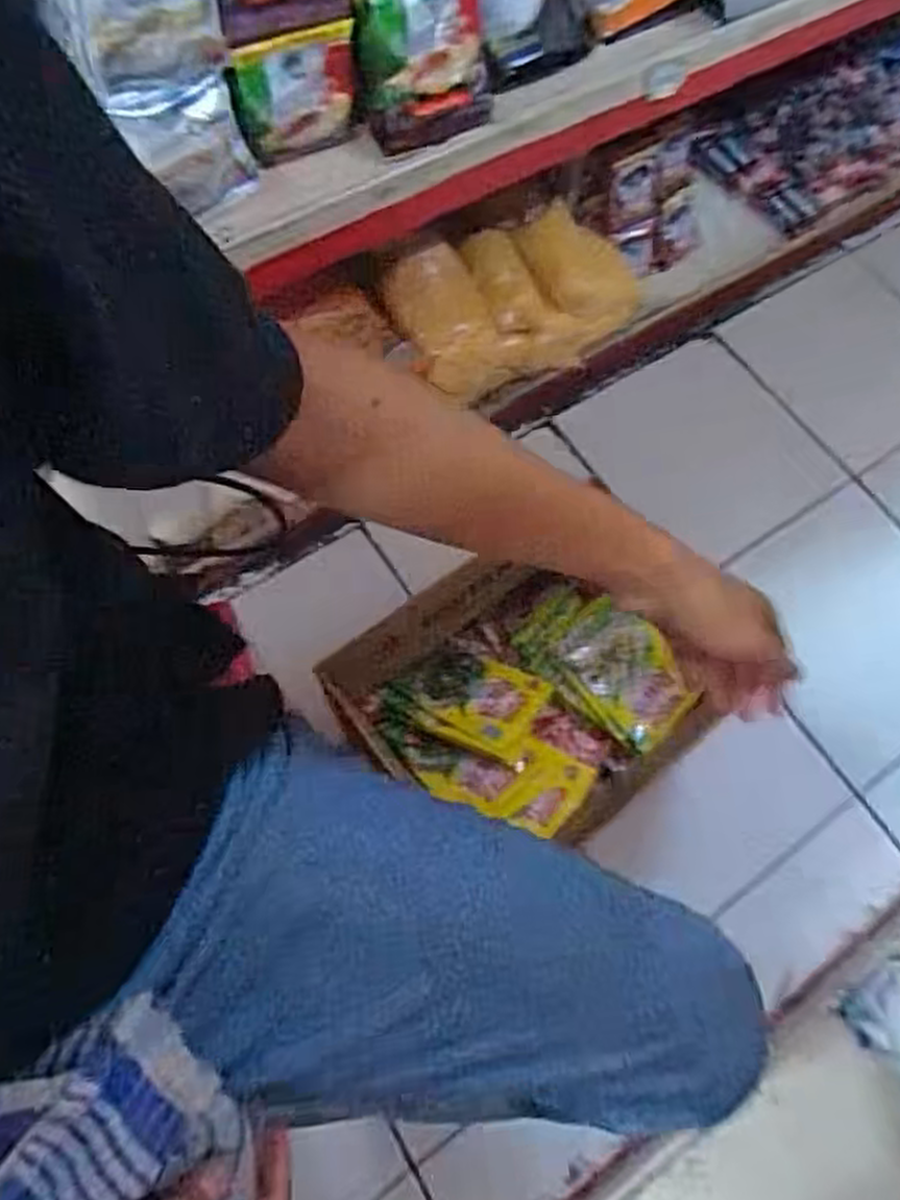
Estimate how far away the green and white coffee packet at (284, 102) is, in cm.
59.5
